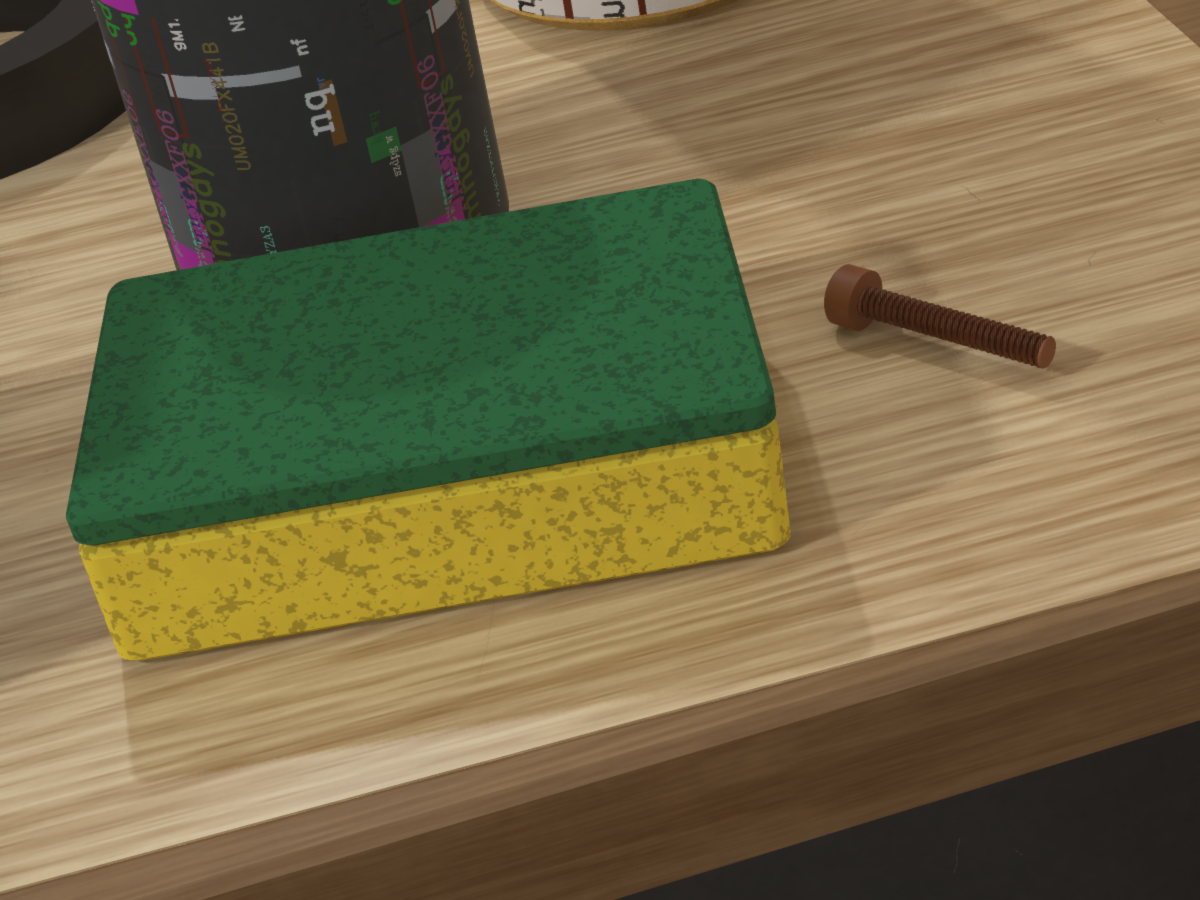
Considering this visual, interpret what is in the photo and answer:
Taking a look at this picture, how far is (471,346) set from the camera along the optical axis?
34.3cm

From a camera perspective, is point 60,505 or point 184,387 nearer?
point 184,387

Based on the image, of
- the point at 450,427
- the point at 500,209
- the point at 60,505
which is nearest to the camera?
the point at 450,427

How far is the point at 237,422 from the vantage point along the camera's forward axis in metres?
0.335

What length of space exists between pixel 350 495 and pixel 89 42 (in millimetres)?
215

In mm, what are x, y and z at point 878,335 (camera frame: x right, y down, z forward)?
(51, -21, 384)

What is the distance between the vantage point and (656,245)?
36.0 centimetres

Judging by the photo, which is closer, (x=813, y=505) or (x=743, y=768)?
(x=743, y=768)

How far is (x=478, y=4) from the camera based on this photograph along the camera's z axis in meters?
0.527

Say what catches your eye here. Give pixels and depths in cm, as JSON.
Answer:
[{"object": "bolt", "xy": [869, 303], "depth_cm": 38.0}]

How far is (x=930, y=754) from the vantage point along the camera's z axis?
12.67 inches

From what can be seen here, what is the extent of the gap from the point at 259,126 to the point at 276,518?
8.8cm

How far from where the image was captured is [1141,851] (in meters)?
1.196

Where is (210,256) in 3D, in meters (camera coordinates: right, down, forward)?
(-0.075, -0.037, 0.401)

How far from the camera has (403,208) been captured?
1.293 feet

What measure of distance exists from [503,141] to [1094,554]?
0.626 ft

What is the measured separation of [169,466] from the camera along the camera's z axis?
32.8 cm

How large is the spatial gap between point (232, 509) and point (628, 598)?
0.064 m
